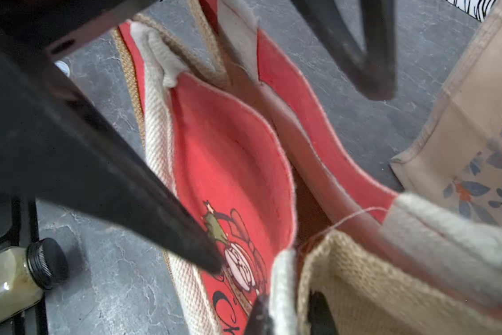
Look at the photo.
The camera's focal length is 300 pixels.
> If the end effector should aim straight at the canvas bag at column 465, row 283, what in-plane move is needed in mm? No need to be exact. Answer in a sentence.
Move 45 millimeters to the right and 21 millimeters up to align with the canvas bag at column 465, row 283.
